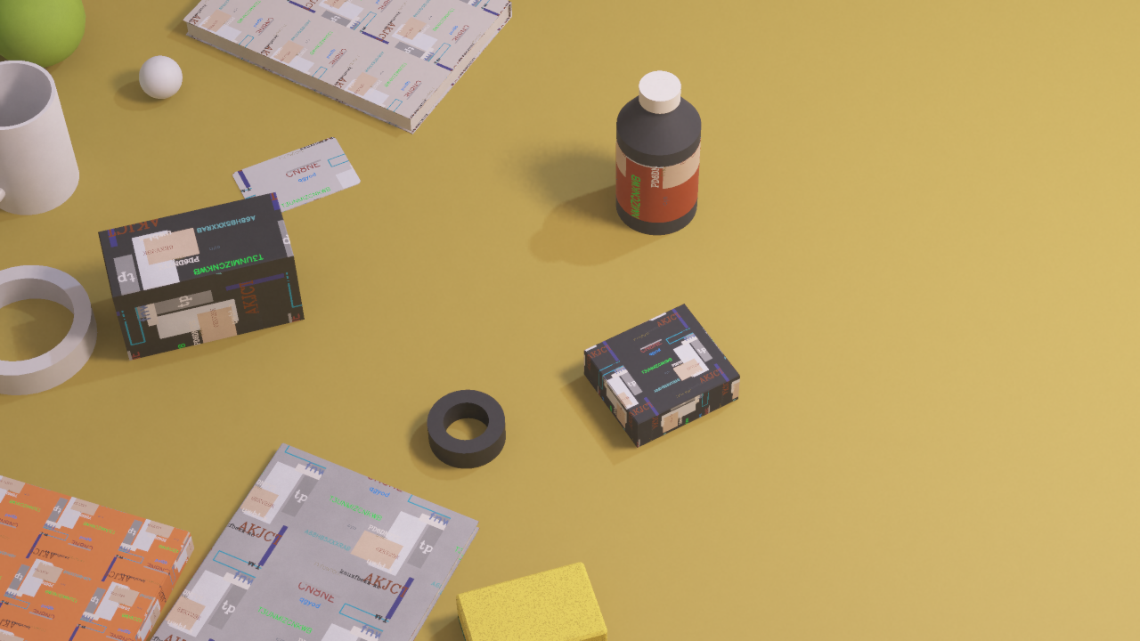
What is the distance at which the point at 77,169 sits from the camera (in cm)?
174.0

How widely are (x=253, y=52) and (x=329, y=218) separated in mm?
178

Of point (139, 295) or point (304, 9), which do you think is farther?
point (304, 9)

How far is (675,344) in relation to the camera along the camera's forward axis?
159.9 cm

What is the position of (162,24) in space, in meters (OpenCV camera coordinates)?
(-0.333, -0.242, 1.843)

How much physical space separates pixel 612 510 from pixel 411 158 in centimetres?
35.9

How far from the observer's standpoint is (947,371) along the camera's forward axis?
5.312ft

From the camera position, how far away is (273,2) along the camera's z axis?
1.833m

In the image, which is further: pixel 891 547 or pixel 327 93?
pixel 327 93

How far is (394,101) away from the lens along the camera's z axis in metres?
1.763

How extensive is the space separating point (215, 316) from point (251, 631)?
25.3 centimetres

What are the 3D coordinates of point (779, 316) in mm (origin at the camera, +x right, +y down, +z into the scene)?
(153, -3, 1651)

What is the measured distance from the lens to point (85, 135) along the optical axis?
176.9 centimetres

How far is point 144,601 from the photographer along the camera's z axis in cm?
148.6

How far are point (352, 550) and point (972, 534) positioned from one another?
0.420 meters

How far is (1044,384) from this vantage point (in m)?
1.611
